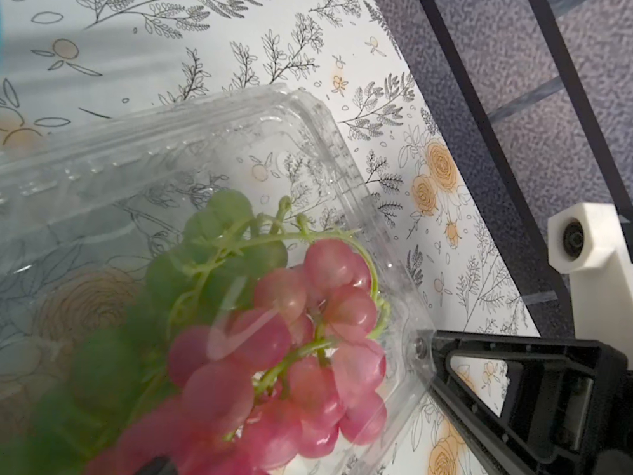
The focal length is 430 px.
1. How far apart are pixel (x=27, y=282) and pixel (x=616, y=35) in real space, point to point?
38.5cm
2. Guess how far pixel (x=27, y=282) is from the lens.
15.9cm
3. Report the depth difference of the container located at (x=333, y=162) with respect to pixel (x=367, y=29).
-5.5cm
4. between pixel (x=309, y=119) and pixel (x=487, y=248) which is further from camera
pixel (x=487, y=248)
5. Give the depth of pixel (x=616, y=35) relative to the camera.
29.4cm
